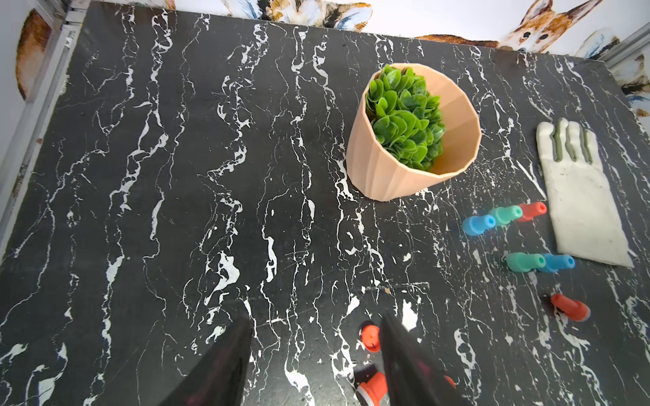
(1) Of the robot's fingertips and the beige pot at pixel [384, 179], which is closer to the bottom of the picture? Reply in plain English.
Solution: The robot's fingertips are nearer the bottom of the picture than the beige pot at pixel [384, 179].
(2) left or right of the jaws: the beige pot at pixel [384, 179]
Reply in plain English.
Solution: To grasp the beige pot at pixel [384, 179], the jaws have to slide right.
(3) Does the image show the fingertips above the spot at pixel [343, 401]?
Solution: Yep.
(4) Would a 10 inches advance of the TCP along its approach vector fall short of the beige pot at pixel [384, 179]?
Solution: Nope
